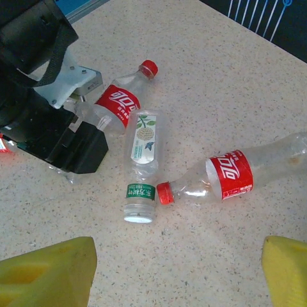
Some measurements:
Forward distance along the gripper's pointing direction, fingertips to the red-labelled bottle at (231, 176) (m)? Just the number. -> 0.215
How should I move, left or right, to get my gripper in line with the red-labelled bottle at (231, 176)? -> right
